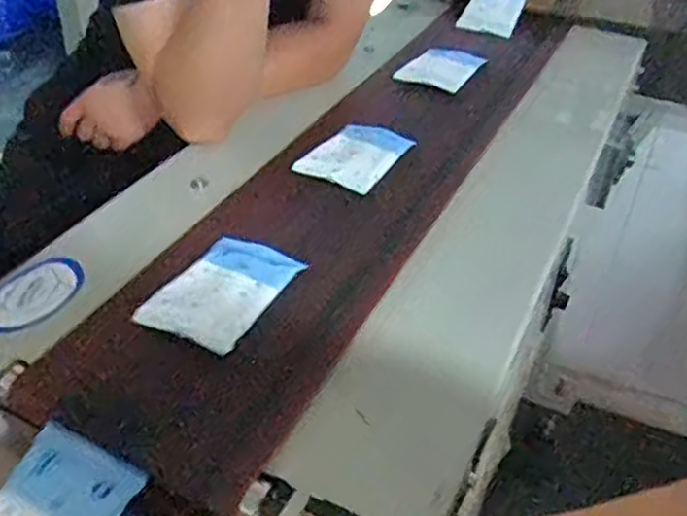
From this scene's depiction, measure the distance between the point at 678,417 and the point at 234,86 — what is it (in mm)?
1329

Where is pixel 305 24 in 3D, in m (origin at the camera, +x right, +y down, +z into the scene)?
(-0.048, -0.296, 0.930)

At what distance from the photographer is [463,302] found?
1293 millimetres

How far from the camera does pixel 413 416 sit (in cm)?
57.4

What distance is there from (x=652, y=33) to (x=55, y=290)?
35.45 inches

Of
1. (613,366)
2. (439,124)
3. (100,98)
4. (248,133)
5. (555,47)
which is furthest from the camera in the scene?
(613,366)

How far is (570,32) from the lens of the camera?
1172mm

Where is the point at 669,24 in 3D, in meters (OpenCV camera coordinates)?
(0.449, -0.321, 1.014)

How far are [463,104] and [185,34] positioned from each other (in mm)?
439

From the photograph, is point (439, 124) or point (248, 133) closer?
point (248, 133)

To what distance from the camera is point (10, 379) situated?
0.55 m

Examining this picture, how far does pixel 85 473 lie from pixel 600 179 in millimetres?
929

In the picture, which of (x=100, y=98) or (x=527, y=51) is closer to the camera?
(x=100, y=98)

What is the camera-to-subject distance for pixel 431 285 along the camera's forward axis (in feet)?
4.25

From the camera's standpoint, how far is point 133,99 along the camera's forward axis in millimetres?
851

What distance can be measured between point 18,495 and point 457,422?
1.014 feet

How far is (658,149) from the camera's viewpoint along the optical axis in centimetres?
125.0

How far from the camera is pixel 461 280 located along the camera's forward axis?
1261mm

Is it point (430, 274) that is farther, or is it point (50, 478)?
point (430, 274)

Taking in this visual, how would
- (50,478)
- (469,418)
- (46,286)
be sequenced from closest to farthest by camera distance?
1. (50,478)
2. (469,418)
3. (46,286)

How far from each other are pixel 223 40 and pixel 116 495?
0.43 meters

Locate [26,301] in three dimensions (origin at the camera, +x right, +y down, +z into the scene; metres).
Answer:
(-0.261, 0.036, 0.608)

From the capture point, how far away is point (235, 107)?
0.75 metres
